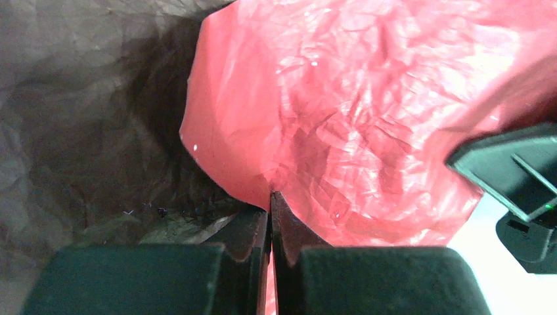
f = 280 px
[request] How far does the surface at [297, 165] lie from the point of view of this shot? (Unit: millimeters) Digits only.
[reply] 147
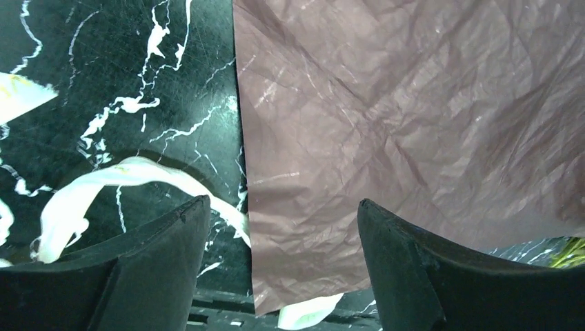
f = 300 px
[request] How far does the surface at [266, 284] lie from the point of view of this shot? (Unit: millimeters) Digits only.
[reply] 292
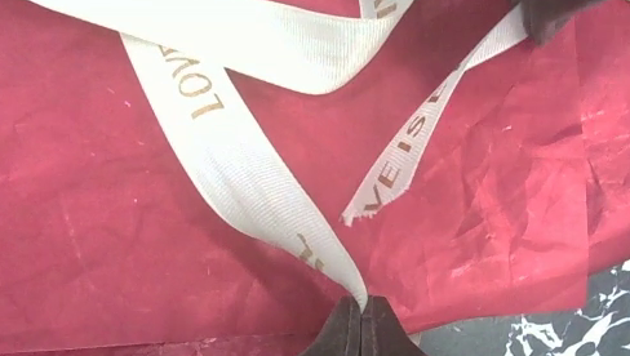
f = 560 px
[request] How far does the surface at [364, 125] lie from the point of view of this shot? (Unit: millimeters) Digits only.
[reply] 185
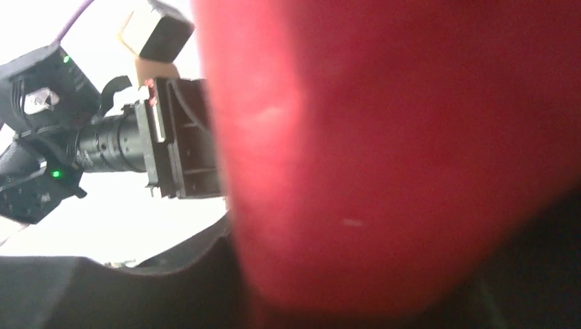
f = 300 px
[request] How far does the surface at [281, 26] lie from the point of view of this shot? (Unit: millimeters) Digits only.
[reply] 60
